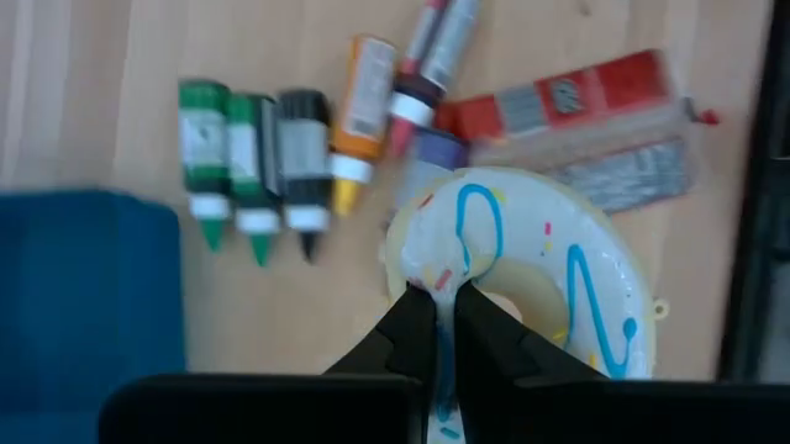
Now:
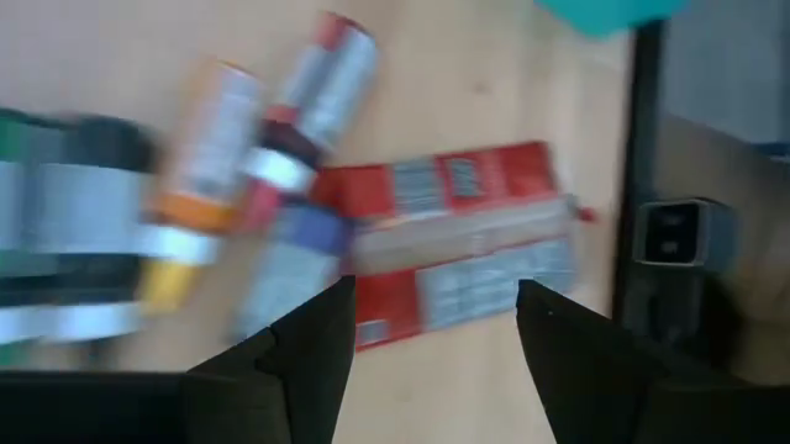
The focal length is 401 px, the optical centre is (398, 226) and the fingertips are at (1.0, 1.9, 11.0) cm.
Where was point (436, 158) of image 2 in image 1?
[536, 83]
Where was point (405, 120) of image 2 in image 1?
[510, 54]
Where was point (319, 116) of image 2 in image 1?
[434, 64]
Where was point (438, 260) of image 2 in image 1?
[543, 168]
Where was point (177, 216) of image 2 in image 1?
[347, 150]
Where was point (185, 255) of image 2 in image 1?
[354, 176]
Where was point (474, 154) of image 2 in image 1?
[575, 74]
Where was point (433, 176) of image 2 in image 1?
[535, 99]
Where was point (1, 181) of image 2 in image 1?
[247, 138]
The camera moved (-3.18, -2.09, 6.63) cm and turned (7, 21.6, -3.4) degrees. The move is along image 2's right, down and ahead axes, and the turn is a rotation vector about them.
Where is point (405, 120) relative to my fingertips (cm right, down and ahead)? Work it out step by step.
Same point in image 1: (510, 54)
Lens distortion: small
With the camera's turn undone = (510, 54) rotated by (-7, -21.6, 3.4) degrees = (362, 117)
Shift in x = 362 - 405 = -43 px
Pixels from centre = 362 - 398 = -36 px
Depth = (focal length * move right - pixels from centre * move ahead) / shift = (401 * (-3.18) - (-36) * 6.63) / (-43) = (-1275.18 - (-238.68)) / (-43) = -1036.5 / (-43) = 24.1 cm
Right of the camera = (x - centre x) * depth / focal length = (405 - 398) * 24.1 / 401 = 0.4 cm
Down from the camera = (y - centre y) * depth / focal length = (120 - 226) * 24.1 / 401 = -6.4 cm
From the fingertips = (right, down, depth) - fingertips = (0.4, -6.4, 24.1) - (1.0, 1.9, 11.0) = (-0.6, -8.3, 13.1) cm
Is that point where the fingertips would close? no
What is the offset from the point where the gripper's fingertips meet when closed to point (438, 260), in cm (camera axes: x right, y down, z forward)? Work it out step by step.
Same point in image 1: (543, 168)
Lens distortion: small
With the camera's turn undone = (543, 168) rotated by (-7, -21.6, 3.4) degrees = (387, 224)
Shift in x = 387 - 438 = -51 px
Pixels from centre = 387 - 398 = -11 px
Depth = (focal length * move right - pixels from centre * move ahead) / shift = (401 * (-3.18) - (-11) * 6.63) / (-51) = (-1275.18 - (-72.93)) / (-51) = -1202.25 / (-51) = 23.6 cm
Right of the camera = (x - centre x) * depth / focal length = (438 - 398) * 23.6 / 401 = 2.4 cm
Down from the camera = (y - centre y) * depth / focal length = (260 - 226) * 23.6 / 401 = 2.0 cm
From the fingertips = (right, down, depth) - fingertips = (2.4, 2.0, 23.6) - (1.0, 1.9, 11.0) = (1.4, 0.1, 12.6) cm
Is that point where the fingertips would close? no
